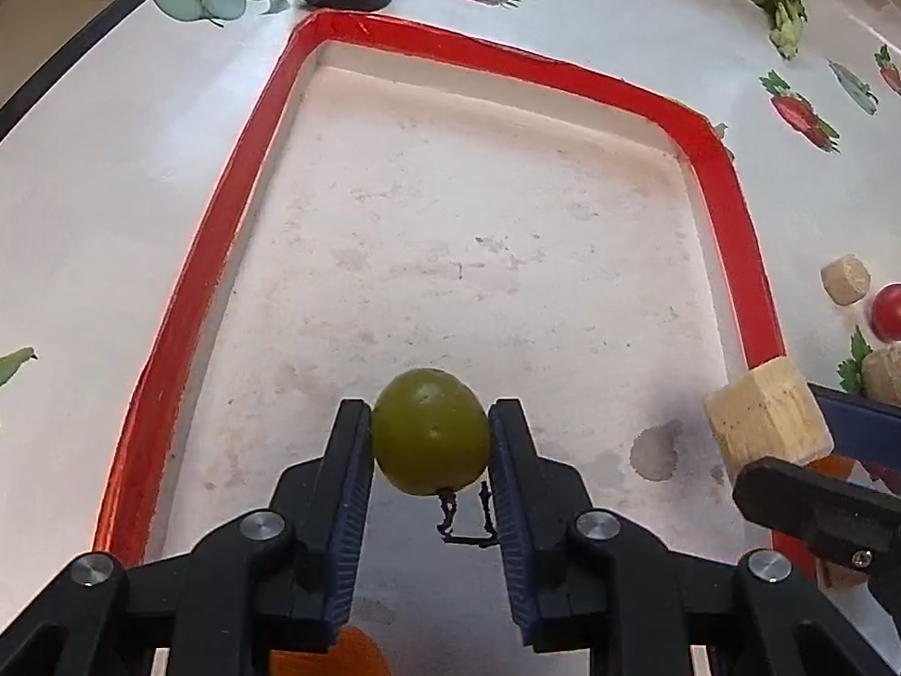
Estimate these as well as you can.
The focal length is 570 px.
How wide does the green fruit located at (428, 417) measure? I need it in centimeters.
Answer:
2.4 centimeters
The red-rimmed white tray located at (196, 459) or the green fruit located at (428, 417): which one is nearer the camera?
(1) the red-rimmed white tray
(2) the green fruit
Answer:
2
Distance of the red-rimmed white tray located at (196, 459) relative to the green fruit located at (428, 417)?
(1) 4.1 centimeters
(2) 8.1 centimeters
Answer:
2
